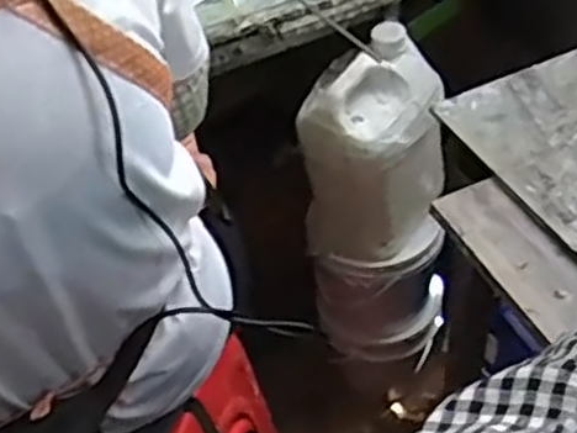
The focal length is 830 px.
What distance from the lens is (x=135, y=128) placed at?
1.892 feet

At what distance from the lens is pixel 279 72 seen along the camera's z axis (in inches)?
50.99

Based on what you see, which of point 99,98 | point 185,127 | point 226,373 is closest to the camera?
point 99,98

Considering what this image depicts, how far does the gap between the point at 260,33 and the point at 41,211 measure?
0.494 metres

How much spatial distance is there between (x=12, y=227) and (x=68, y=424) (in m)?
0.228

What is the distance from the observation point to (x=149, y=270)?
0.675 meters

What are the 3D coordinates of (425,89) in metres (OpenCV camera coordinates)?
(0.175, -0.162, 1.058)

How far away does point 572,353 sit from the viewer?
33.9 centimetres

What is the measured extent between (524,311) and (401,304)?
1.733 feet

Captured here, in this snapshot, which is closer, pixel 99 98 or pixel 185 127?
pixel 99 98

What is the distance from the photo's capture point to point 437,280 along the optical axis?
129.8 cm

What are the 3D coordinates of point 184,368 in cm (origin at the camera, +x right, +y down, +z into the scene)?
(-9.7, 14.1, 77.8)

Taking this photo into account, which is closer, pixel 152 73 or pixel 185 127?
pixel 152 73

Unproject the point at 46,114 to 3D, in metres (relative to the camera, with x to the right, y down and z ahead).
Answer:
(-0.156, -0.066, 0.543)

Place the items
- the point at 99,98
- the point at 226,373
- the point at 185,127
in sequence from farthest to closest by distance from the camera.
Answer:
the point at 226,373, the point at 185,127, the point at 99,98

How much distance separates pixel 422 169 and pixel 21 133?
29.76 inches

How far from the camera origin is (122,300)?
0.666 metres

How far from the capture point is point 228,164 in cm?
138.7

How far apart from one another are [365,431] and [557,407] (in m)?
1.054

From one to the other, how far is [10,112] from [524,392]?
36.9 cm

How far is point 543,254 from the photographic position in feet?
2.333

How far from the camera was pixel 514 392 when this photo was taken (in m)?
0.320
